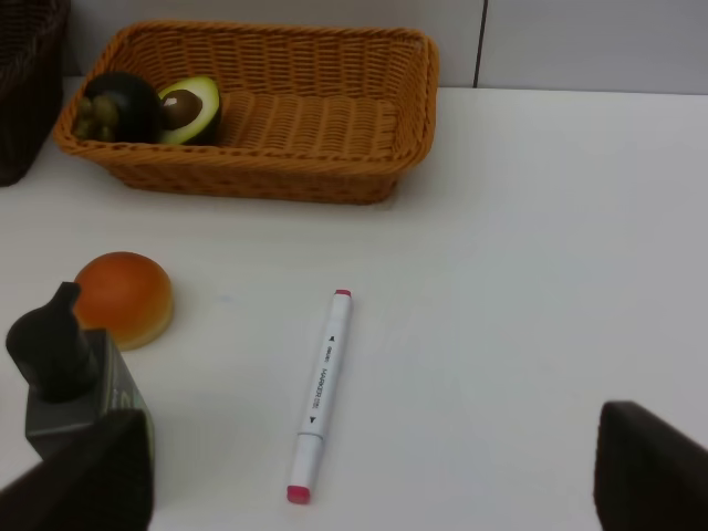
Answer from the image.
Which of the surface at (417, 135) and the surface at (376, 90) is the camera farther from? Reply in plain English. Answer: the surface at (376, 90)
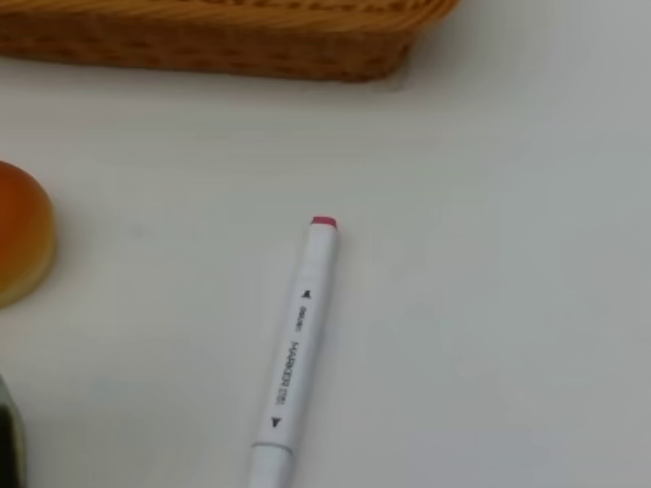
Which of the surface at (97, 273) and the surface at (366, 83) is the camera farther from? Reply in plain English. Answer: the surface at (366, 83)
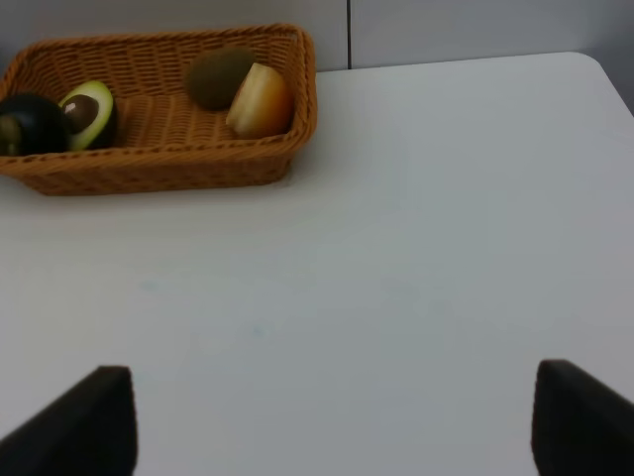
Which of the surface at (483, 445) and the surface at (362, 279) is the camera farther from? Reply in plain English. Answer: the surface at (362, 279)
